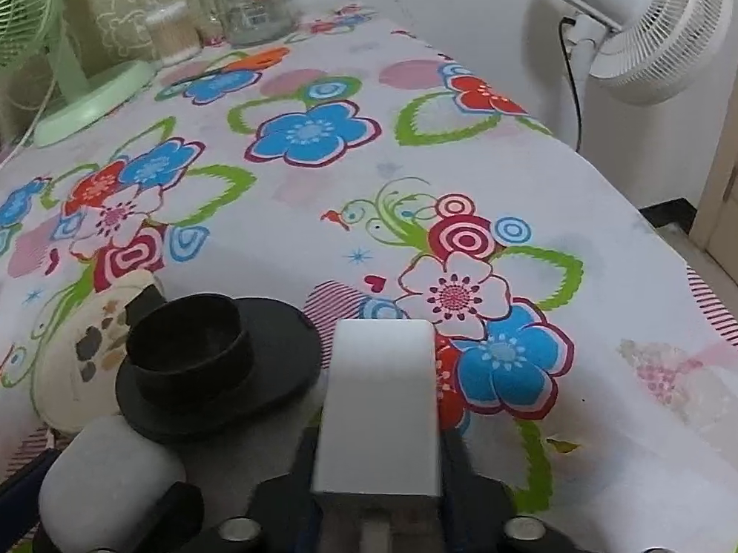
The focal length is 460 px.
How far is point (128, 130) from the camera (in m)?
0.33
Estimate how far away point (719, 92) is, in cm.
75.8
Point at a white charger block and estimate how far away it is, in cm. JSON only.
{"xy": [378, 405], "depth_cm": 9.9}
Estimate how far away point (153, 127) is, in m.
0.32
